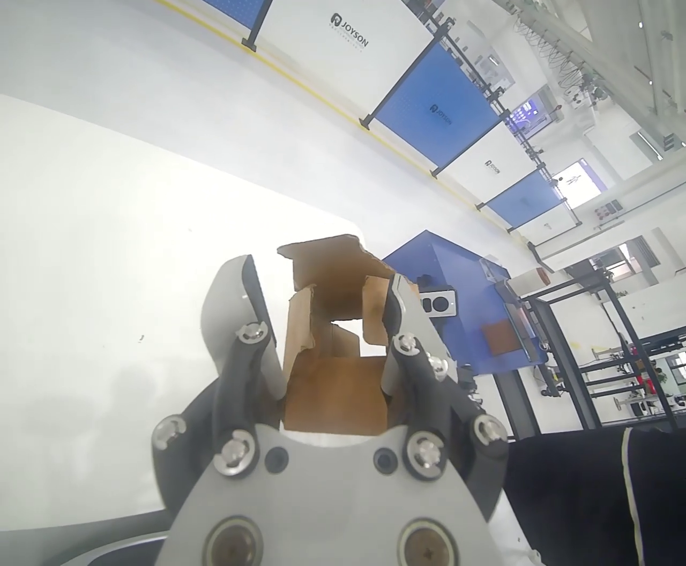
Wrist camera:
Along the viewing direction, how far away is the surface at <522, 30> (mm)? 3225 millimeters.
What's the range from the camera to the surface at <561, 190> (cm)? 451.2 centimeters.
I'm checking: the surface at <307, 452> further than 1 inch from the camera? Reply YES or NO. YES.
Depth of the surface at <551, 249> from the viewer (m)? 5.213 meters.
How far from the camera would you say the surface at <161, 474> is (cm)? 6.1 centimeters.
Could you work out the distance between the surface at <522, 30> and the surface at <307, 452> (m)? 5.503 meters.
